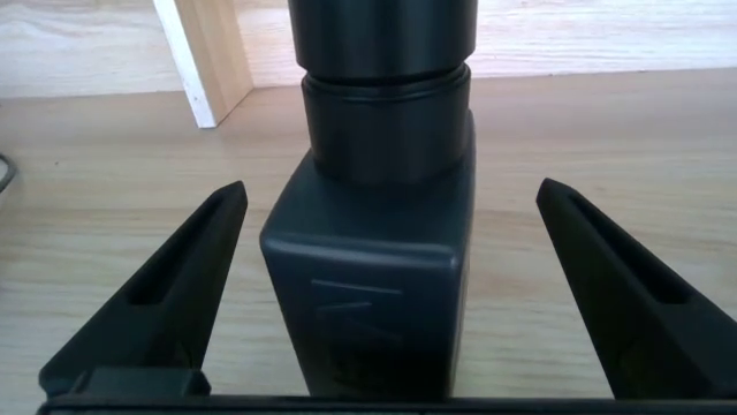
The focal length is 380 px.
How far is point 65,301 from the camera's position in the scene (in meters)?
0.19

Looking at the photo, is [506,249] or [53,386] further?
[506,249]

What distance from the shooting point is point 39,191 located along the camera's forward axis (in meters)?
0.27

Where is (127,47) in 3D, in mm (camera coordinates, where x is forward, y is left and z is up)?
(384, 249, 168)

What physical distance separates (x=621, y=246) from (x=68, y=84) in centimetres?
53.4

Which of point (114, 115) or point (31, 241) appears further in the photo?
point (114, 115)

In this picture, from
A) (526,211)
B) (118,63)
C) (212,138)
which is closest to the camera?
(526,211)

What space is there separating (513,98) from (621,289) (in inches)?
11.27

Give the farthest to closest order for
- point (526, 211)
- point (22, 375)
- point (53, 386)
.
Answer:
point (526, 211)
point (22, 375)
point (53, 386)

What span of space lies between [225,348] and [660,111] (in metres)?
0.35

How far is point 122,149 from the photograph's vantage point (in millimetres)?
314

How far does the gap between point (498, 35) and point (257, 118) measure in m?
0.24

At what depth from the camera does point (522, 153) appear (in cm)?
26.2

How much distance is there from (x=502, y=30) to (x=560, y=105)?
0.321 ft

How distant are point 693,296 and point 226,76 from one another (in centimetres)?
37.2

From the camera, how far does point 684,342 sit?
0.07 meters

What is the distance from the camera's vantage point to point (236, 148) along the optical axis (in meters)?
0.30

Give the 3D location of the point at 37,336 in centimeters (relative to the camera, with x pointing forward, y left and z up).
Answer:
(17.4, 15.4, -5.8)

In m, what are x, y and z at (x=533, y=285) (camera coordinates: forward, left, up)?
(0.174, -0.076, -0.035)

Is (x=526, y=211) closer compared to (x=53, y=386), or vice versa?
(x=53, y=386)

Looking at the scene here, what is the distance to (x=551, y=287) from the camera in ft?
0.56

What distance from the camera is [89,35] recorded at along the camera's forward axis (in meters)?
0.38

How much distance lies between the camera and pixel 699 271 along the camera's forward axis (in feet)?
0.57
